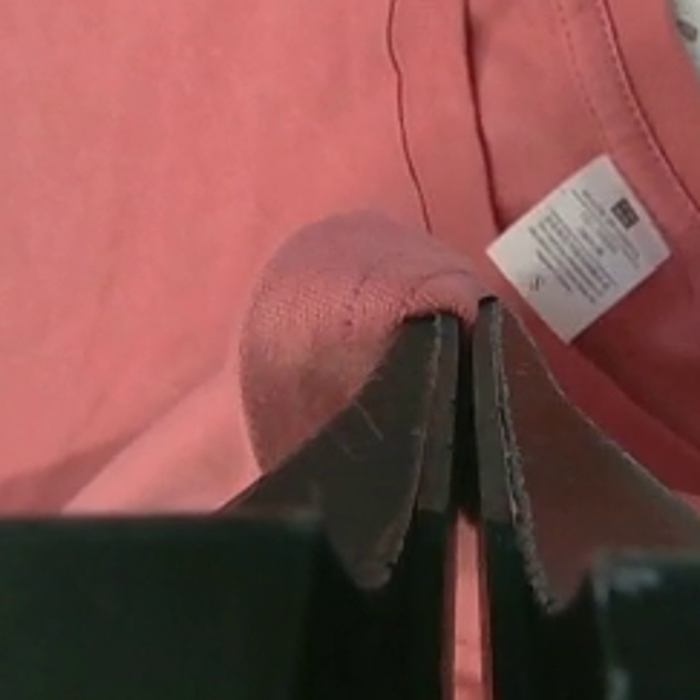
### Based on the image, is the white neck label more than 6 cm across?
no

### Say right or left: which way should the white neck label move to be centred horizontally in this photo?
left

